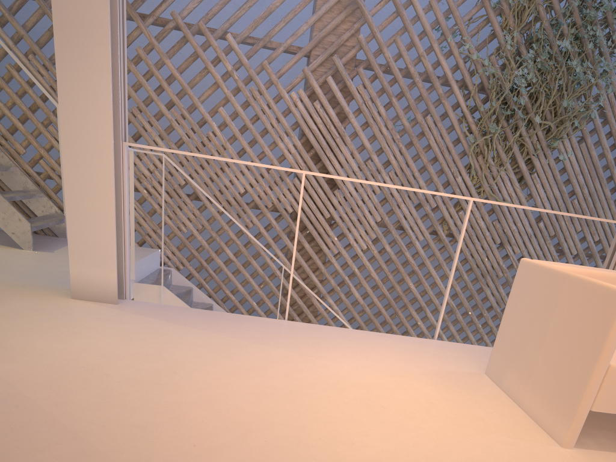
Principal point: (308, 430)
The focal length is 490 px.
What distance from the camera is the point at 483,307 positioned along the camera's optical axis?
10.9 ft

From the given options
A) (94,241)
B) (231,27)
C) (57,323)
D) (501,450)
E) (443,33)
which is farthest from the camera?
(231,27)

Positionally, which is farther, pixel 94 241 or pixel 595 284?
pixel 94 241

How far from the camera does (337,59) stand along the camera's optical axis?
258 centimetres

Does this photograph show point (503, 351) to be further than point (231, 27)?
No

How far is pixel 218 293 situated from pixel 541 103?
287 centimetres

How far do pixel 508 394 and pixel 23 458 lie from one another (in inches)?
46.6

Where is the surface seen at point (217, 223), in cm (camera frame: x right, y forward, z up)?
(-79, 432, 180)

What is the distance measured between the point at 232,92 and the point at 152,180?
625 millimetres

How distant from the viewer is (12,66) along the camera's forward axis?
7.94 feet

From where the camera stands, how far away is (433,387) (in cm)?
136

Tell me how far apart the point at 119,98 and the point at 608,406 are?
5.19ft

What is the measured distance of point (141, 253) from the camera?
265 centimetres

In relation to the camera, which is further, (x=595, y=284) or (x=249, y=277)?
(x=249, y=277)

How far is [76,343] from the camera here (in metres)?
1.28

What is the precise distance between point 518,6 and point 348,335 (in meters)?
2.29

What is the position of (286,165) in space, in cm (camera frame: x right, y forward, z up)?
(-18, 414, 221)

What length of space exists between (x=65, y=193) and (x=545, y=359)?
1.46 m

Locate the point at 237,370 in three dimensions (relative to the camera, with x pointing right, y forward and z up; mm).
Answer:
(-180, 1263, 153)

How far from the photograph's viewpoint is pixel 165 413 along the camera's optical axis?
986 millimetres

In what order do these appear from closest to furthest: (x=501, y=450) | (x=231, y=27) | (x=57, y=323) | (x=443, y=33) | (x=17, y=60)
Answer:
(x=501, y=450) < (x=57, y=323) < (x=17, y=60) < (x=443, y=33) < (x=231, y=27)

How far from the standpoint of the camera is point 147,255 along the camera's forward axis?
2615mm

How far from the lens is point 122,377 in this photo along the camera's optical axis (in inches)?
44.0
